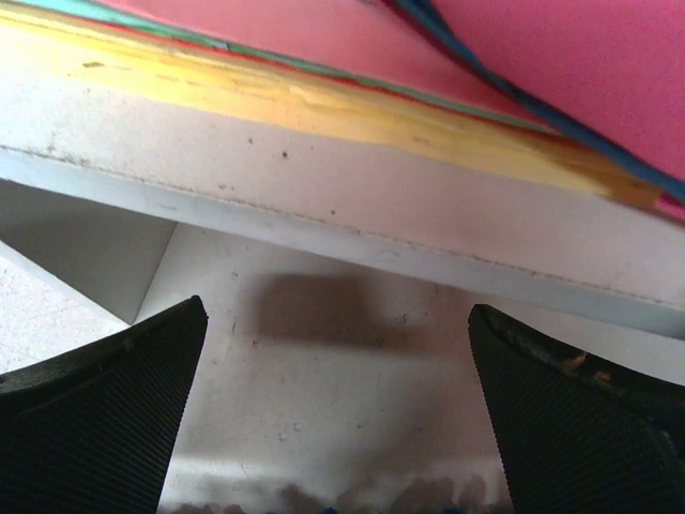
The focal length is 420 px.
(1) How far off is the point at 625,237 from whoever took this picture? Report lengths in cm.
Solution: 6.1 cm
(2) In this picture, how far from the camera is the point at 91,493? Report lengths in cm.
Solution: 8.3 cm
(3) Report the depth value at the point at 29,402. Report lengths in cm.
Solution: 6.6 cm
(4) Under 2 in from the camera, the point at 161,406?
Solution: no
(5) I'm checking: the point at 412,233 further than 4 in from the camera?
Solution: no
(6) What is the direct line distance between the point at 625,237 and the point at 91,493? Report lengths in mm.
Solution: 106 mm
